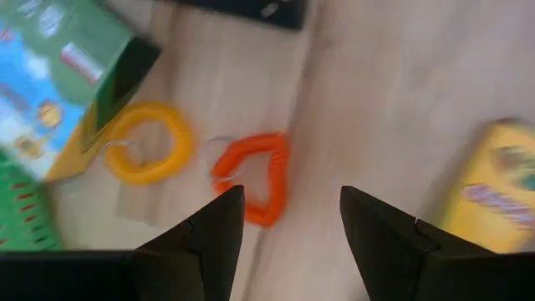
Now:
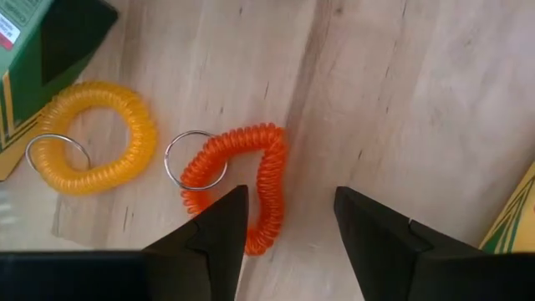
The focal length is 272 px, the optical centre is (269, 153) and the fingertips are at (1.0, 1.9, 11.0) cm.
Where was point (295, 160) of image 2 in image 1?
[295, 156]
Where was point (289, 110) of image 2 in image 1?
[290, 121]
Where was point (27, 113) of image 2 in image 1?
[100, 126]
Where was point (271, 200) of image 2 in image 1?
[277, 186]
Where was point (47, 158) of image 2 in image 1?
[113, 158]
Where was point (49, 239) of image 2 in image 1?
[112, 217]
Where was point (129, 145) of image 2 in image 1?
[172, 148]
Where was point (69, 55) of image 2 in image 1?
[129, 84]
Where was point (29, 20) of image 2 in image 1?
[107, 65]
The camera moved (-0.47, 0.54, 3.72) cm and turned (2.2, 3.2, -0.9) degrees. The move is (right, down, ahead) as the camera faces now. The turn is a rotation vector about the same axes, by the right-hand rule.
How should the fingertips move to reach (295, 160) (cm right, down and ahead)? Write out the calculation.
Same point in image 1: (295, 156)
Lens distortion: small
Without the rotation = (295, 156) rotated by (-2.2, -3.2, 0.9) degrees = (280, 167)
Shift in x = 280 - 295 = -15 px
Pixels from centre = 280 - 269 = 11 px
Depth = (focal length × move right - pixels from centre × move ahead) / shift = (272 × (-0.47) - 11 × 3.72) / (-15) = (-127.84 - 40.92) / (-15) = -168.76 / (-15) = 11.3 cm
Right of the camera = (x - centre x) × depth / focal length = (295 - 269) × 11.3 / 272 = 1.1 cm
Down from the camera = (y - centre y) × depth / focal length = (160 - 153) × 11.3 / 272 = 0.3 cm
From the fingertips = (right, down, depth) - fingertips = (1.1, 0.3, 11.3) - (1.0, 1.9, 11.0) = (0.1, -1.6, 0.3) cm
Between the fingers? maybe
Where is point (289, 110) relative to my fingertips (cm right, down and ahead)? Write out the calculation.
Same point in image 1: (290, 121)
Lens distortion: small
Without the rotation = (290, 121) rotated by (-2.2, -3.2, 0.9) degrees = (275, 132)
Shift in y = 132 - 110 = 22 px
Pixels from centre = 132 - 153 = -21 px
Depth = (focal length × move down - pixels from centre × move ahead) / shift = (272 × 0.54 - (-21) × 3.72) / 22 = (146.88 - (-78.12)) / 22 = 225 / 22 = 10.2 cm
Right of the camera = (x - centre x) × depth / focal length = (289 - 269) × 10.2 / 272 = 0.8 cm
Down from the camera = (y - centre y) × depth / focal length = (110 - 153) × 10.2 / 272 = -1.6 cm
From the fingertips = (right, down, depth) - fingertips = (0.8, -1.6, 10.2) - (1.0, 1.9, 11.0) = (-0.2, -3.5, -0.8) cm
Between the fingers? no
